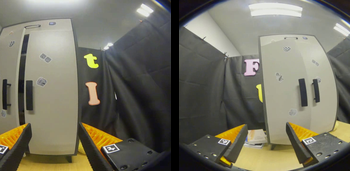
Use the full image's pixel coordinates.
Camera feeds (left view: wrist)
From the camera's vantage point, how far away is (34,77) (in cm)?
37.5

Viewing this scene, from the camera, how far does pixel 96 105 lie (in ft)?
3.849

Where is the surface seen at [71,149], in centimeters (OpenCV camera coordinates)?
(-3.9, 36.9, 38.3)

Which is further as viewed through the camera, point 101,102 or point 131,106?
point 101,102

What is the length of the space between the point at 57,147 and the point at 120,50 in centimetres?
126.5

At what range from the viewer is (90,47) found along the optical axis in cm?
150.8

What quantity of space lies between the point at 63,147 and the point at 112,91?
1.009 metres

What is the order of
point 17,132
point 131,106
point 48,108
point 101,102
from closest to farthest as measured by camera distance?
point 17,132 → point 48,108 → point 131,106 → point 101,102

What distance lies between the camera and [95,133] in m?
0.117

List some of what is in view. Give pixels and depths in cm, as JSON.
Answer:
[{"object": "cabinet", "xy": [48, 100], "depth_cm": 38.1}]

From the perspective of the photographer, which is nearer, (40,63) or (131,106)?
(40,63)

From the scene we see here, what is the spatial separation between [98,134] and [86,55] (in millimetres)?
1412

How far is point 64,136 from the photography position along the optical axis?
1.256ft

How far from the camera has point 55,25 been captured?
47.0cm

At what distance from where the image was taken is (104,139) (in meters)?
0.099

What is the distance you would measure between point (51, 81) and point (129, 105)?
0.900 meters

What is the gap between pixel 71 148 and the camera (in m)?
0.385

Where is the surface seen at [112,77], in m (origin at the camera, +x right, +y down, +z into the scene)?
(0.374, -0.119, 1.293)
